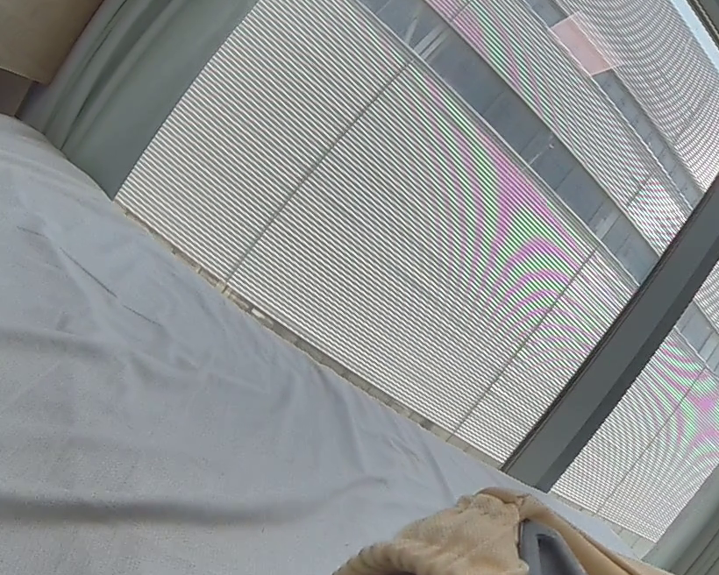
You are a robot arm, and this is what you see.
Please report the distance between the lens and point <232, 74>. 103.6 cm
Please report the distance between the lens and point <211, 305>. 86.8 cm
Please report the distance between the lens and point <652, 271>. 129.0 cm
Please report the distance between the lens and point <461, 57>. 109.5 cm
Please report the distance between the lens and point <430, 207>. 116.3 cm
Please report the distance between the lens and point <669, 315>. 117.1 cm
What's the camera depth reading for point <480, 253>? 120.4 cm
